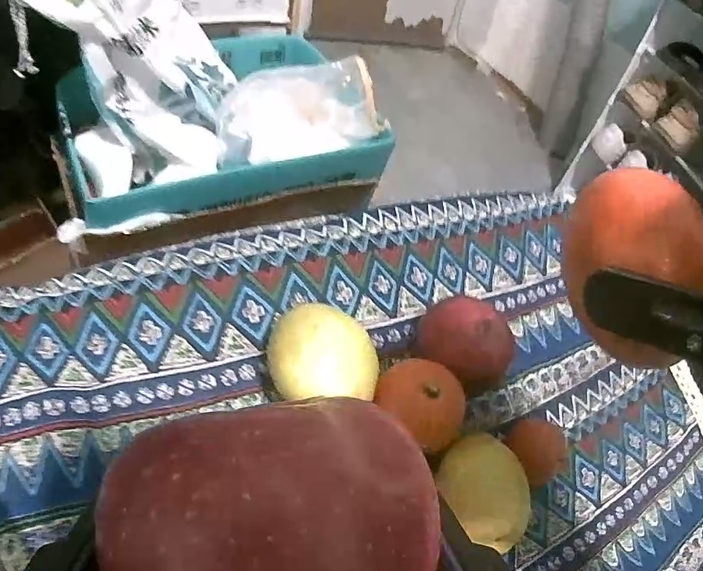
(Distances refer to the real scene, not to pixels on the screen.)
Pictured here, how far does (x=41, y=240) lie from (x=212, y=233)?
1.048 ft

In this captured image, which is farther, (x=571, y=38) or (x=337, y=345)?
(x=571, y=38)

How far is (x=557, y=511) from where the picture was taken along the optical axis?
0.312 meters

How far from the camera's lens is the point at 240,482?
0.222 feet

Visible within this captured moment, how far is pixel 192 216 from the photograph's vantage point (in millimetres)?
461

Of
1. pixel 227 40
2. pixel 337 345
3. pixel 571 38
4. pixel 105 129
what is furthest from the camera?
pixel 571 38

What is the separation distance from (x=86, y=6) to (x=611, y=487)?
0.613 meters

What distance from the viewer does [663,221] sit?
0.124 meters

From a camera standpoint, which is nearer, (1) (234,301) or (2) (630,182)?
(2) (630,182)

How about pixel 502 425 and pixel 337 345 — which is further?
pixel 502 425

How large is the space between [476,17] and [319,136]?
1499mm

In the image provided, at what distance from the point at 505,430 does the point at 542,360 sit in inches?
3.31

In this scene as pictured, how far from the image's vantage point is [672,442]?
368 millimetres

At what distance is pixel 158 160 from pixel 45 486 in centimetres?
36.8

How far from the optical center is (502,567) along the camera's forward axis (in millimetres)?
79

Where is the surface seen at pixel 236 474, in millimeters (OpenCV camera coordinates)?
(-17, 29, 69)

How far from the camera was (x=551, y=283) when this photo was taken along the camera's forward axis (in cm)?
45.1

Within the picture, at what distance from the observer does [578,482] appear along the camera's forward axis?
0.333 meters

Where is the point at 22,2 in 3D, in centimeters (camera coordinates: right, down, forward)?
(-26.1, -26.6, 29.3)

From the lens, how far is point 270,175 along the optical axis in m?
0.480

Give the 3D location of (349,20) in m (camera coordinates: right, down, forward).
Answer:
(0.034, -0.957, 1.549)

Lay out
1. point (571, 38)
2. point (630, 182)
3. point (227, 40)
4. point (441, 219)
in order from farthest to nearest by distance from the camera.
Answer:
point (571, 38) > point (227, 40) > point (441, 219) > point (630, 182)
